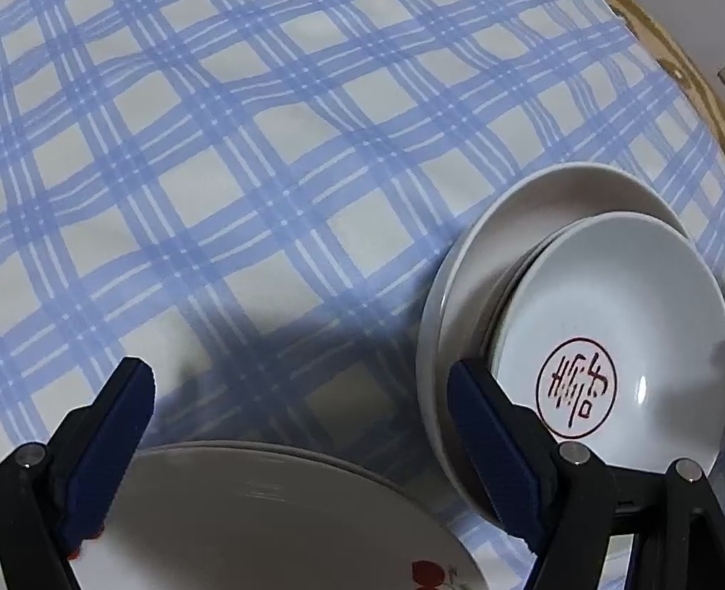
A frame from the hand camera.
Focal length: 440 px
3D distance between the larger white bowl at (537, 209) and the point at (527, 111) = 10.6 cm
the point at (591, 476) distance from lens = 7.2 cm
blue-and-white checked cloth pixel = (201, 138)
